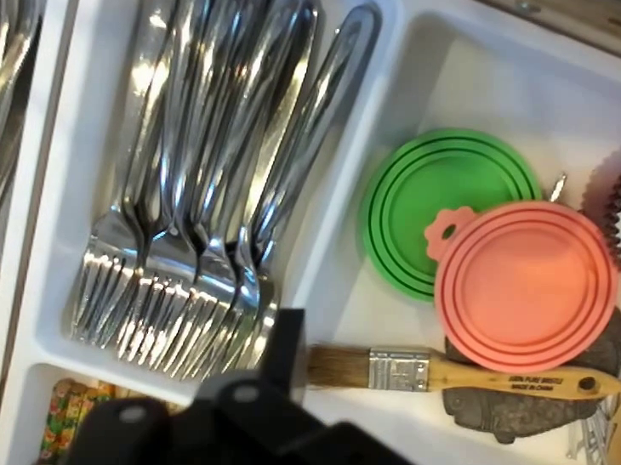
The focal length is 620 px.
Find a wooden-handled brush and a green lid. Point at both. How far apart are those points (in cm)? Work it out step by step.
Wooden-handled brush: pixel (413, 369), depth ≈ 33.0 cm
Green lid: pixel (454, 169), depth ≈ 30.0 cm
Gap in the image plane ≈ 10.3 cm
Depth gap = 33.0 - 30.0 = 3.0 cm
Straight-line distance = sqrt(gap in the image plane^2 + depth gap^2) = sqrt(10.3^2 + 3.0^2) = 10.7 cm
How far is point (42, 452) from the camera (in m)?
0.36
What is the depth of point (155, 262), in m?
0.31
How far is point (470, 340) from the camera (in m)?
0.32
